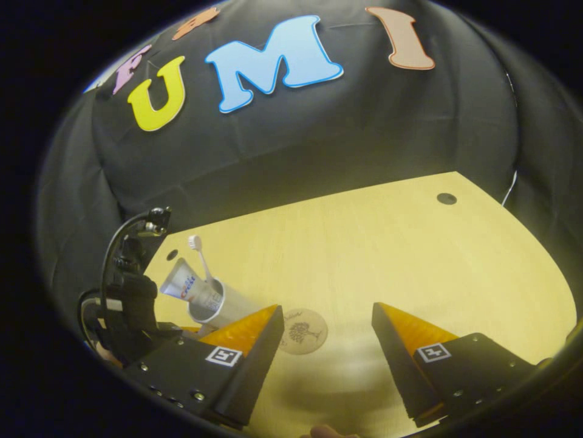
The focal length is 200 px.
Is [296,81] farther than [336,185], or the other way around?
[336,185]

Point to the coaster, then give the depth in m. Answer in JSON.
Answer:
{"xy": [302, 332], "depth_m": 0.246}

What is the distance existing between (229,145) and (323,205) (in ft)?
1.17

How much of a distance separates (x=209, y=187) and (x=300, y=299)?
1.742ft

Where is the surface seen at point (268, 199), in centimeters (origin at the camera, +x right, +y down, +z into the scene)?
(-7.5, -7.0, 63.2)

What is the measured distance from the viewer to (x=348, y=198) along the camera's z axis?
1.743 feet

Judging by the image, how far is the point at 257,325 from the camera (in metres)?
0.11

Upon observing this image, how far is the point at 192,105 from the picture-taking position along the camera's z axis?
0.47m

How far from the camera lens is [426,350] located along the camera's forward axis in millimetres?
55

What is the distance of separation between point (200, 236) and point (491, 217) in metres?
0.86

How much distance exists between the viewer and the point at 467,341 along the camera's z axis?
47mm

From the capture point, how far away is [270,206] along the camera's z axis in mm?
645

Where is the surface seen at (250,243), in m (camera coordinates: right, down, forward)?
(-0.109, 0.072, 0.503)

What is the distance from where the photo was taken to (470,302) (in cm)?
17.0

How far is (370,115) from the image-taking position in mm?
410

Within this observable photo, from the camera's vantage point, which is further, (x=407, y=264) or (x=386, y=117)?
(x=386, y=117)

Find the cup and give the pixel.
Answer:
(223,304)

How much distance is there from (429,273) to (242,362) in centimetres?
31.1

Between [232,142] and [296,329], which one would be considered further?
[232,142]
